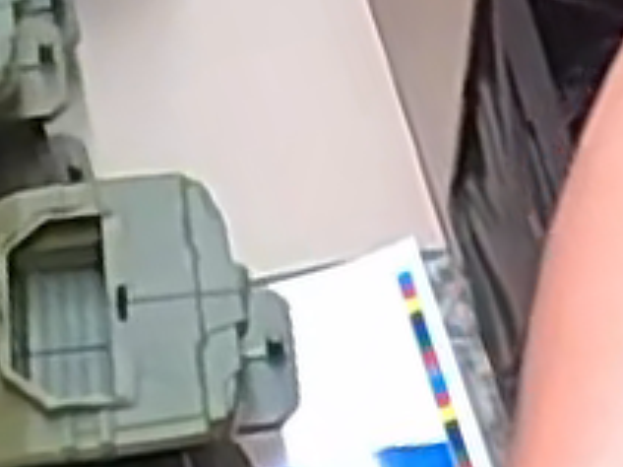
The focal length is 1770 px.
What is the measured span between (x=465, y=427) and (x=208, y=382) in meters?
0.159

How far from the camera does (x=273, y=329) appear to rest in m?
0.486

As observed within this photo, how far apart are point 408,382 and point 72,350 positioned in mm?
149

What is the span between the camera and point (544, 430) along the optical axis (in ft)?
1.127

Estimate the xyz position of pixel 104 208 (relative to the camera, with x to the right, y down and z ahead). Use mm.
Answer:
(-54, -7, 465)

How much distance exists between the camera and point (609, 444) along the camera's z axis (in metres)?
0.336

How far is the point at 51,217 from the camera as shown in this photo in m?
0.463

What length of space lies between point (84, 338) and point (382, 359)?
14.2cm

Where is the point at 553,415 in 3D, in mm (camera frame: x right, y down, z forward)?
(45, 34, 344)

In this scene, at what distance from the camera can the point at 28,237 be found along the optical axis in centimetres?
46.4

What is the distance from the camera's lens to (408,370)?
58.7 cm

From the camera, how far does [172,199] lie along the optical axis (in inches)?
18.32

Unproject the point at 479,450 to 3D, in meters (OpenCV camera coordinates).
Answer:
(0.053, 0.069, 0.575)

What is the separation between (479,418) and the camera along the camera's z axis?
0.585 metres

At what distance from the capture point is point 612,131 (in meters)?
0.373
